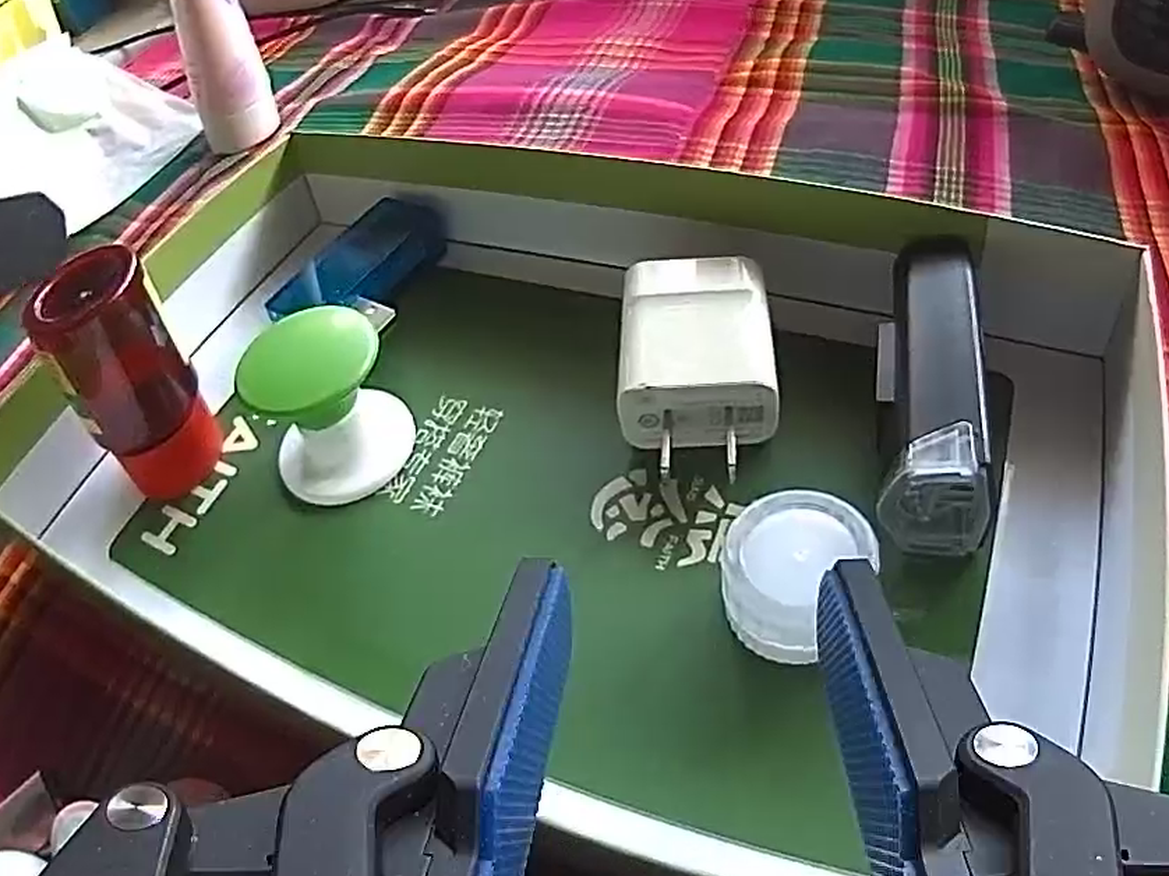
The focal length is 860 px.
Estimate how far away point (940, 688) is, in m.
0.088
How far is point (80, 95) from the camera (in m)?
0.307
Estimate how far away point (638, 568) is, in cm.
16.5
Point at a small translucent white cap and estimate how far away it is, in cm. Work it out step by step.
Pixel: (788, 537)
Edges: (742, 642), (834, 497)
Span in pixels = √((834 - 742)² + (642 - 497)²) = 172 px
True span ≈ 3.0 cm
Depth = focal length × true span / span in pixels = 860 × 3.0 / 172 = 15.0 cm
